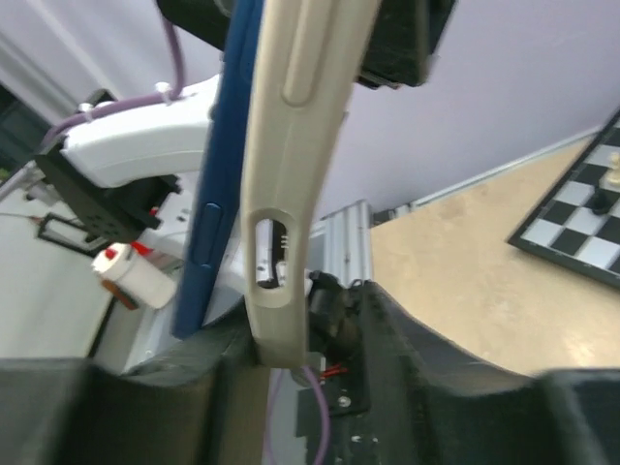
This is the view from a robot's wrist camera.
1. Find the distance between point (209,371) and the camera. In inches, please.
2.9 inches
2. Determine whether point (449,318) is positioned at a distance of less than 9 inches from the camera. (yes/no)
No
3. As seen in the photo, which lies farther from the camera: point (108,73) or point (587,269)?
Point (108,73)
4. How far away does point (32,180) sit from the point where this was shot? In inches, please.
41.8 inches
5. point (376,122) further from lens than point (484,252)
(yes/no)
Yes
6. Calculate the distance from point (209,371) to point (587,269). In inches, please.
20.4 inches
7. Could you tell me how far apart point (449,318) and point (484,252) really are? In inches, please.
4.3 inches
